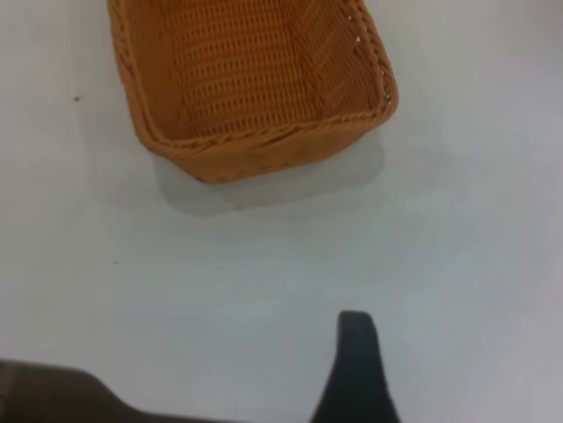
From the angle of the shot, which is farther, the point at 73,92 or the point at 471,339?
the point at 73,92

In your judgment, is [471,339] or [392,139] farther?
[392,139]

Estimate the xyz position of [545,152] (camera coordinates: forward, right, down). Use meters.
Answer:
(0.493, 0.245, -0.057)

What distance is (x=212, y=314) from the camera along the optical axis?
16.45 inches

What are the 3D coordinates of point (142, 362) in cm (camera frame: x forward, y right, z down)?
(40.1, -10.0, 10.9)

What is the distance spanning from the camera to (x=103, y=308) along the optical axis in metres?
0.42

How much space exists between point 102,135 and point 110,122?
1.4 centimetres

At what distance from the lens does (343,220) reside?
0.46 metres

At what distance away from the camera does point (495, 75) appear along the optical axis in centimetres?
52.8

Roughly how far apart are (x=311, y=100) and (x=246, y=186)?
10.5 centimetres

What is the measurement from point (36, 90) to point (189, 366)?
0.949 feet

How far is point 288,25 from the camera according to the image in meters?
0.53

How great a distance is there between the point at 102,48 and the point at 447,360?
41.6 centimetres

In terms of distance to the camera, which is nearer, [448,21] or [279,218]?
[279,218]

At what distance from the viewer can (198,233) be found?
44.6cm

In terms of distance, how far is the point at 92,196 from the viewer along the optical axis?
0.45 m

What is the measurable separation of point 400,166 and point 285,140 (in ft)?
0.49

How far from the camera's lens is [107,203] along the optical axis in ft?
1.49

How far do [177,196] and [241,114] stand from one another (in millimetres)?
97

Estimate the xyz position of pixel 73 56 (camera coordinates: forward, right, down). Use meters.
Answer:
(0.511, -0.192, -0.150)

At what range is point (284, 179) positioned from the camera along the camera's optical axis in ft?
1.54
